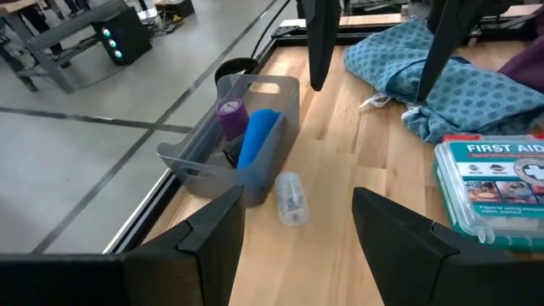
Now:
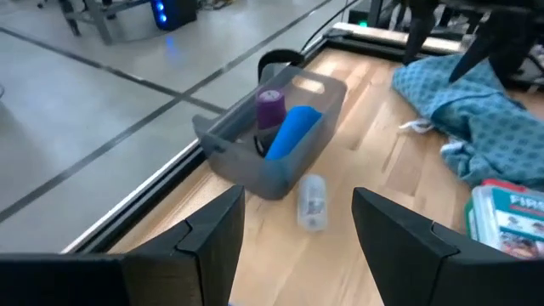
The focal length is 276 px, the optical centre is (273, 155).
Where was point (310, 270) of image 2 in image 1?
[302, 263]
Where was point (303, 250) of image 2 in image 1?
[292, 246]
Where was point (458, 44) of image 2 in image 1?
[398, 16]
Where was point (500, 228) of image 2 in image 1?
[463, 178]
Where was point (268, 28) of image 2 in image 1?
[225, 39]
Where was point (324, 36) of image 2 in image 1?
[272, 36]
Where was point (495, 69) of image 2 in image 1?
[432, 32]
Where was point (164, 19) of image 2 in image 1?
[119, 54]
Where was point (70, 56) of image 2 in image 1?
[33, 113]
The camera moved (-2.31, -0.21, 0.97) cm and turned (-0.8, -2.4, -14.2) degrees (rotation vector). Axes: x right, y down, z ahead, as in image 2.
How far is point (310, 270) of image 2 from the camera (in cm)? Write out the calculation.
Match in image 1: (302, 263)
Lens distortion: small
With the camera's turn undone = (302, 263) rotated by (0.8, 2.4, 14.2) degrees = (287, 264)
Shift in x = 287 - 310 = -23 px
Pixels from centre = 287 - 273 = 14 px
Depth = (focal length × move right - pixels from centre × move ahead) / shift = (276 × (-2.31) - 14 × 0.97) / (-23) = (-637.56 - 13.58) / (-23) = -651.14 / (-23) = 28.3 cm
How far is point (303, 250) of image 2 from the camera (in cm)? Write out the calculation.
Match in image 1: (292, 246)
Lens distortion: small
With the camera's turn undone = (292, 246) rotated by (0.8, 2.4, 14.2) degrees = (281, 245)
Shift in x = 281 - 303 = -22 px
Pixels from centre = 281 - 273 = 8 px
Depth = (focal length × move right - pixels from centre × move ahead) / shift = (276 × (-2.31) - 8 × 0.97) / (-22) = (-637.56 - 7.76) / (-22) = -645.32 / (-22) = 29.3 cm
